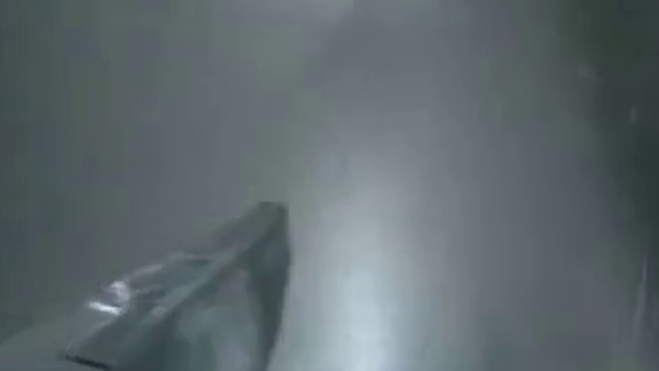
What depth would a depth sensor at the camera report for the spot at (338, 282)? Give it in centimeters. 31.4
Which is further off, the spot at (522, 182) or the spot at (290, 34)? spot at (290, 34)
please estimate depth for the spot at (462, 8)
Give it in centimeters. 34.4
